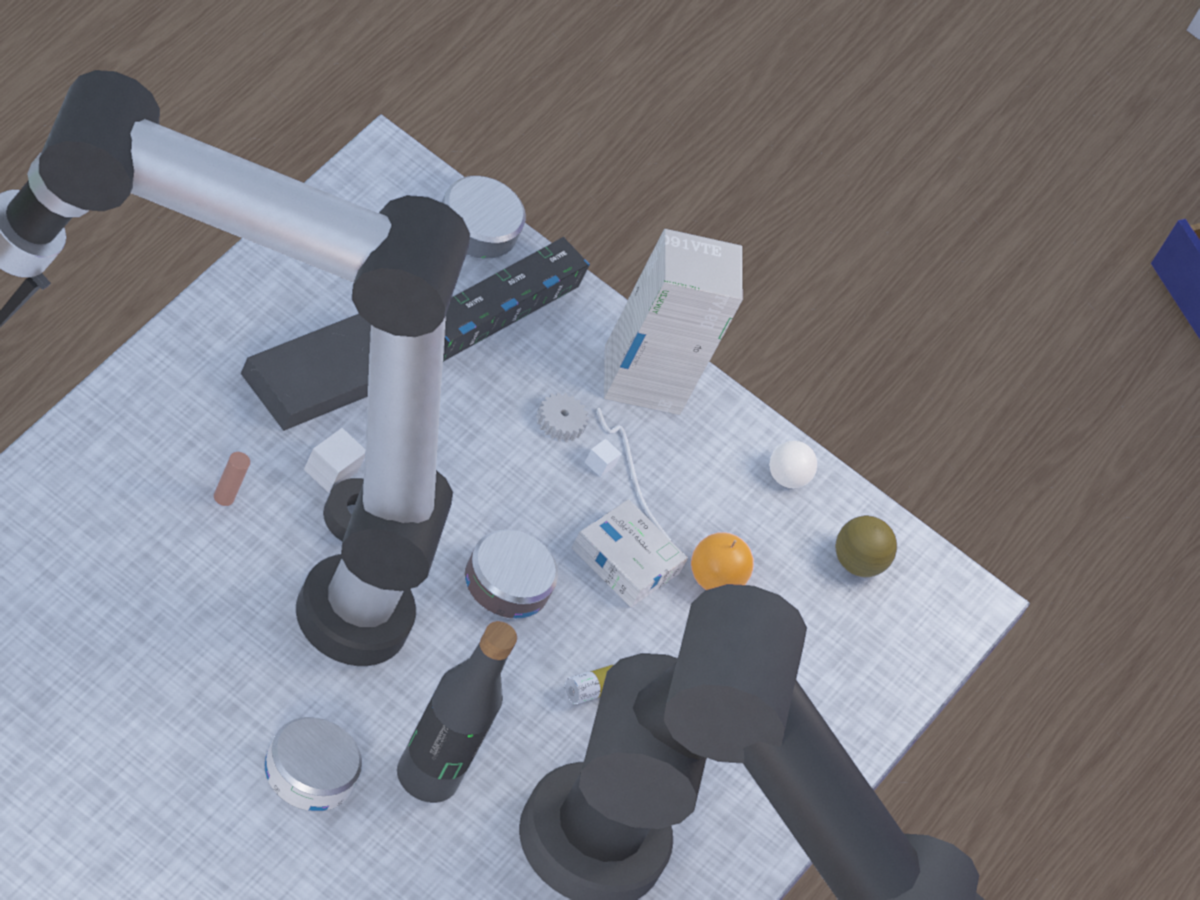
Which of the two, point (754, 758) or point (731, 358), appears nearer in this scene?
point (754, 758)

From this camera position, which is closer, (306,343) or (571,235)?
(306,343)

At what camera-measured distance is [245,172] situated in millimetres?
4337

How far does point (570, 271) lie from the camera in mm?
5020

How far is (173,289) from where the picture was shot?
5830mm

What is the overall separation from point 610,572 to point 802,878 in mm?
879

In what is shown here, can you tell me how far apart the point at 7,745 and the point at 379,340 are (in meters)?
0.511

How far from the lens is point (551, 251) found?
5.028 m

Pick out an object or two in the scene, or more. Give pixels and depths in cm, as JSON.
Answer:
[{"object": "can", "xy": [313, 764], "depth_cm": 456.8}]

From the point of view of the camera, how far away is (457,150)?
6.100 metres

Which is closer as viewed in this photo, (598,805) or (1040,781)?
(598,805)

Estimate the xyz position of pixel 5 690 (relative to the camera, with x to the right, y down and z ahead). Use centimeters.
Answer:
(-53.7, 21.7, 455.4)

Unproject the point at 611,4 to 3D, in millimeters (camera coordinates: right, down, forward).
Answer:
(14, -559, 6331)

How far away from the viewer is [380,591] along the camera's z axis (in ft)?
15.207

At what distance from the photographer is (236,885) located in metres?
4.506

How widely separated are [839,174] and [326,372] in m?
1.551

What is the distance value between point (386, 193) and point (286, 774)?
750 mm

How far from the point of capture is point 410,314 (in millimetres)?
4328
